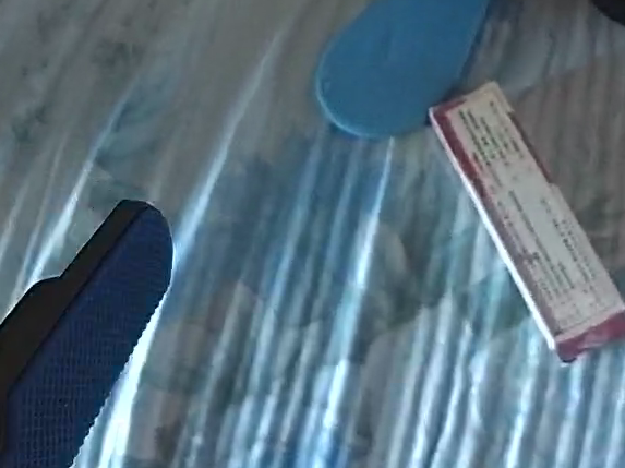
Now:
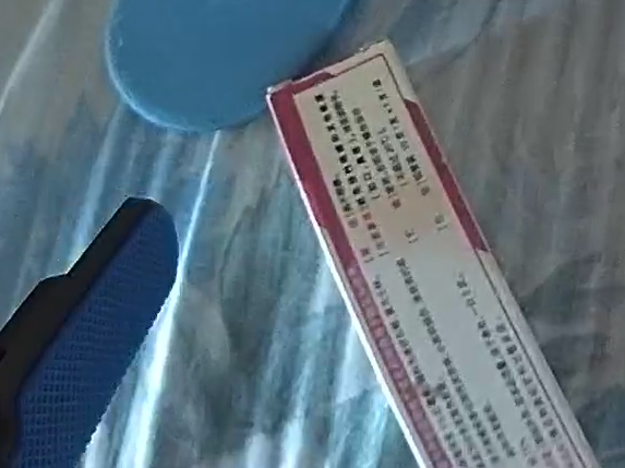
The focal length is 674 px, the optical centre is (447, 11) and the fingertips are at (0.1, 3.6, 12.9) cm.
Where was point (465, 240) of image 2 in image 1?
[544, 180]
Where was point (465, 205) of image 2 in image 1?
[543, 164]
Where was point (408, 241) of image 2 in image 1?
[514, 182]
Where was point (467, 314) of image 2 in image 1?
[547, 217]
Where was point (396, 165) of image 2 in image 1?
[505, 144]
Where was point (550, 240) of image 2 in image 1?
[586, 187]
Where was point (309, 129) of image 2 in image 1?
[456, 129]
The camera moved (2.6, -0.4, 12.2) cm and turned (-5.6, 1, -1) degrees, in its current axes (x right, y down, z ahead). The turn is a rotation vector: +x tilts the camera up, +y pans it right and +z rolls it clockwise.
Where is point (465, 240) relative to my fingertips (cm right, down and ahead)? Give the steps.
Same point in image 1: (544, 180)
Lens distortion: small
Corrected for the turn = (544, 180) rotated by (5.6, -1, 1) degrees = (528, 113)
Disparity in y = 113 - 240 = -127 px
Pixels from centre = 113 - 11 = 102 px
Depth = (focal length × move down - pixels from centre × move ahead) / disparity = (674 × (-0.4) - 102 × 12.2) / (-127) = (-269.6 - 1244.4) / (-127) = -1514 / (-127) = 11.9 cm
Right of the camera ≈ 0.3 cm
Down from the camera ≈ 4.2 cm
From the fingertips = (right, down, depth) - fingertips = (0.3, 4.2, 11.9) - (0.1, 3.6, 12.9) = (0.2, 0.6, -1.0) cm
If I closed now, would that point be between the fingertips? yes
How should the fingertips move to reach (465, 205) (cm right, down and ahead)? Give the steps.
Same point in image 1: (543, 164)
Lens distortion: small
Corrected for the turn = (543, 164) rotated by (5.6, -1, 1) degrees = (527, 97)
Disparity in y = 97 - 205 = -108 px
Pixels from centre = 97 - 11 = 86 px
Depth = (focal length × move down - pixels from centre × move ahead) / disparity = (674 × (-0.4) - 86 × 12.2) / (-108) = (-269.6 - 1049.2) / (-108) = -1318.8 / (-108) = 12.2 cm
Right of the camera = (x - centre x) × depth / focal length = (465 - 447) × 12.2 / 674 = 0.3 cm
Down from the camera = (y - centre y) × depth / focal length = (205 - 11) × 12.2 / 674 = 3.5 cm
From the fingertips = (right, down, depth) - fingertips = (0.3, 3.5, 12.2) - (0.1, 3.6, 12.9) = (0.2, -0.1, -0.7) cm
If I closed now, would that point be between the fingertips? yes
